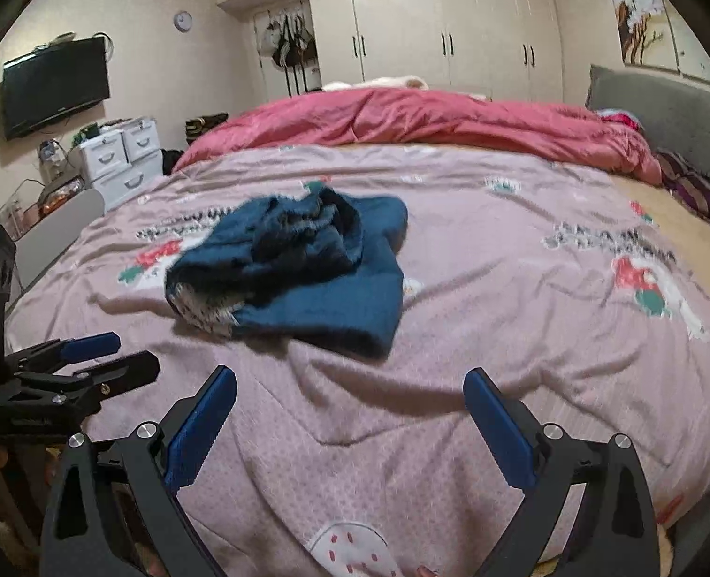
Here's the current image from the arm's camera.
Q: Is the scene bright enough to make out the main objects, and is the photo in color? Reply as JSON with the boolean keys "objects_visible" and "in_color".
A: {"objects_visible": true, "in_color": true}
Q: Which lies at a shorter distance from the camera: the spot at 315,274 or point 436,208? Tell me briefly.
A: The spot at 315,274 is closer to the camera.
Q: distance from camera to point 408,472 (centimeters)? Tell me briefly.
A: Depth: 11.9 cm.
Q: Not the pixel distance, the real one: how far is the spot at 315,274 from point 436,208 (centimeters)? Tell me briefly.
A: roughly 20.9 cm
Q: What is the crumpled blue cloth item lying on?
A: The pale pink patterned bedding
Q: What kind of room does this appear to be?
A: It appears to be a bedroom with a large bed in it.
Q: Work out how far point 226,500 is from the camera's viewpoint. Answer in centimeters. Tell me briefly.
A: Looks like 11.4 cm.
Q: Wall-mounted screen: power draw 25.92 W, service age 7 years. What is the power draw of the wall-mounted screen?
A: 25.92 W
